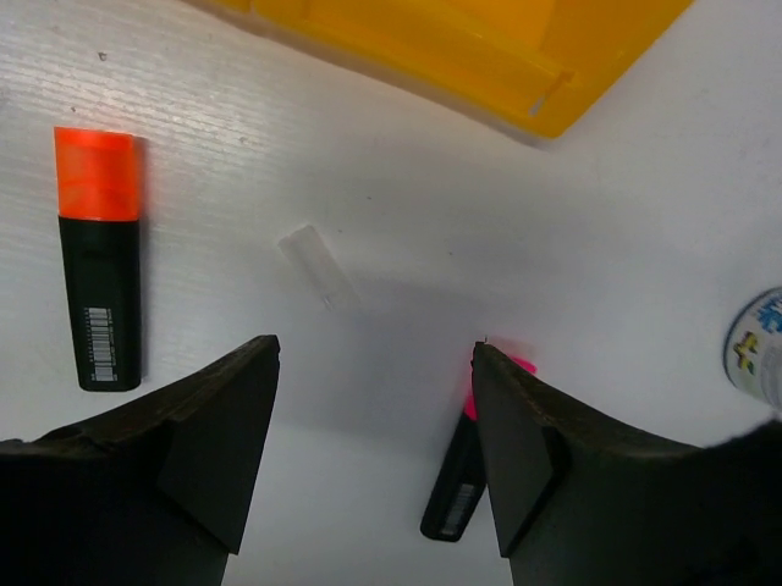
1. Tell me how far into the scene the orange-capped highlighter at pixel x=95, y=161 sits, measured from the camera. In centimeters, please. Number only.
17.3
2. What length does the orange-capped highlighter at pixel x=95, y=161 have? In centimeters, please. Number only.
10.3
